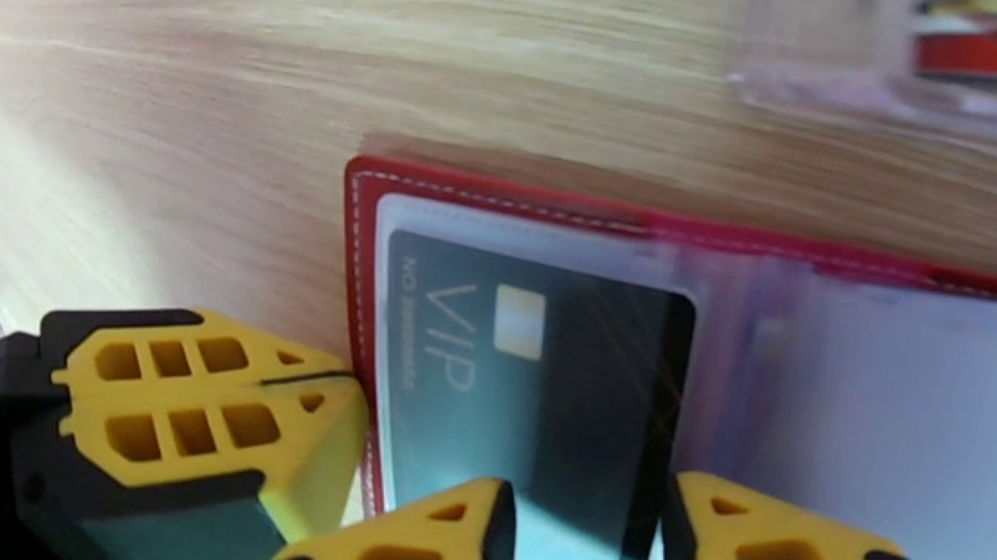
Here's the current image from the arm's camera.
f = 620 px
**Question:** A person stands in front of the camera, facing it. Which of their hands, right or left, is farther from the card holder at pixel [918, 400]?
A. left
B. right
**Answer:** B

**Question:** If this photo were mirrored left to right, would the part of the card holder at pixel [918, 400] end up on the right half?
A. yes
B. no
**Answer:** B

